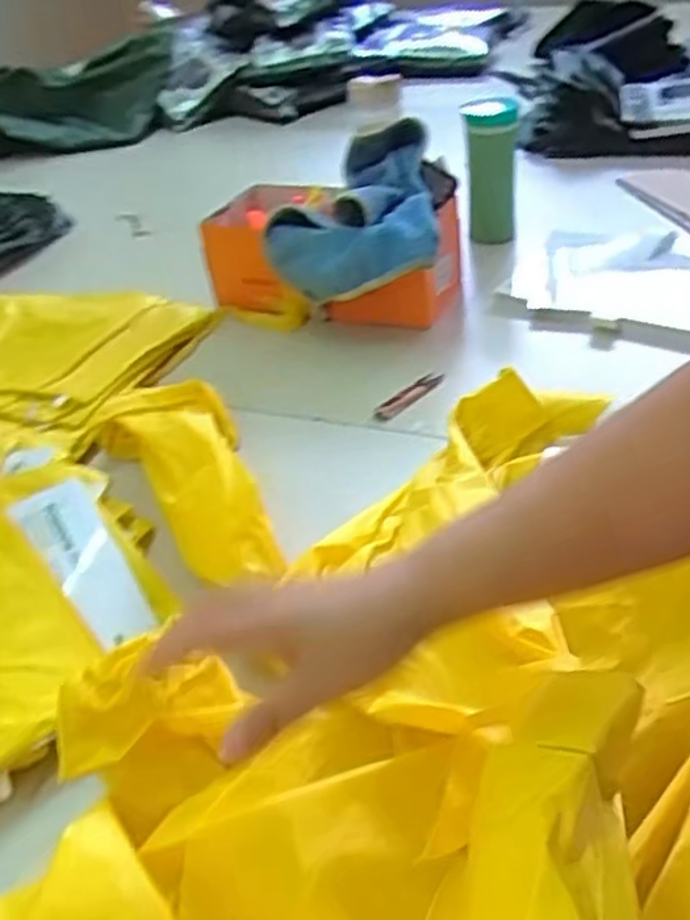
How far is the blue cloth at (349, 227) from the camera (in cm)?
99.7
